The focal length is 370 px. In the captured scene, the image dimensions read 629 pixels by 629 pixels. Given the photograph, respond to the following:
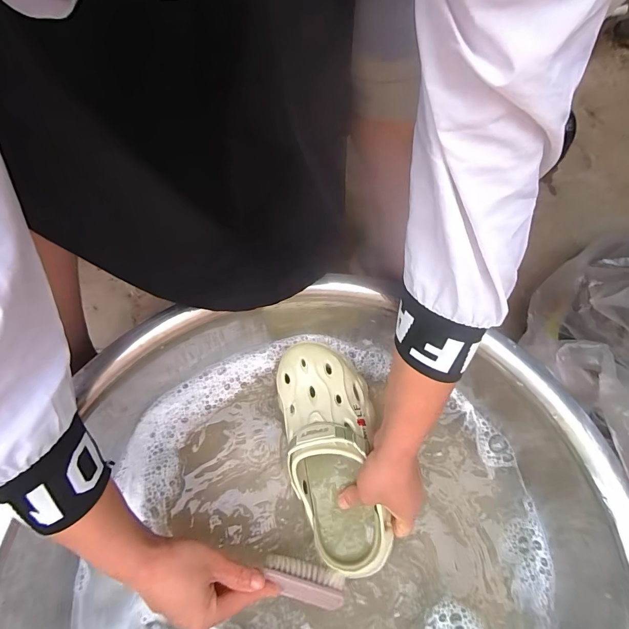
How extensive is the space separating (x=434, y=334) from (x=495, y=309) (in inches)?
1.86

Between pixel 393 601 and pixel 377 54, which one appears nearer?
pixel 377 54

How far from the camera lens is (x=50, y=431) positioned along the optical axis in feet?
0.839

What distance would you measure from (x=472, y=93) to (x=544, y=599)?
50.7 centimetres

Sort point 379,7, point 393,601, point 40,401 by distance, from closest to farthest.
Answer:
point 379,7 < point 40,401 < point 393,601

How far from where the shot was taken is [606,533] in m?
0.360

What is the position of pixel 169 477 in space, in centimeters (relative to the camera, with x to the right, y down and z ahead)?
(-16.9, 19.1, 42.9)

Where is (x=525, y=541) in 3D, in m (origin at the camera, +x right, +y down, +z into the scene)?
(0.241, 0.258, 0.418)

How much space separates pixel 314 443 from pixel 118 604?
26.8 centimetres

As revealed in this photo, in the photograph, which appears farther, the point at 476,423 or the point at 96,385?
the point at 476,423

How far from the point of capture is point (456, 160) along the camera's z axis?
206mm

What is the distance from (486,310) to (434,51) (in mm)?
166

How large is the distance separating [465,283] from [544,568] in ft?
1.233

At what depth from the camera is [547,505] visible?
1.543 feet

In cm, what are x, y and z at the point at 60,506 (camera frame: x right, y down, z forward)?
(-18.5, 14.0, 26.8)

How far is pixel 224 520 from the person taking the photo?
16.87 inches

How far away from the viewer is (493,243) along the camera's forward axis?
23.4 centimetres

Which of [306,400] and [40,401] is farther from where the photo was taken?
[306,400]

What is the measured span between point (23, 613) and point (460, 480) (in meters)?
0.459

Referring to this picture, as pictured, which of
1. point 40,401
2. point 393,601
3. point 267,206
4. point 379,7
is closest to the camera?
point 379,7

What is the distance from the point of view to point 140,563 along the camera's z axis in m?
0.302

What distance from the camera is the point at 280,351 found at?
493 mm

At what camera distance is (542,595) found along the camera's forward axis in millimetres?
403
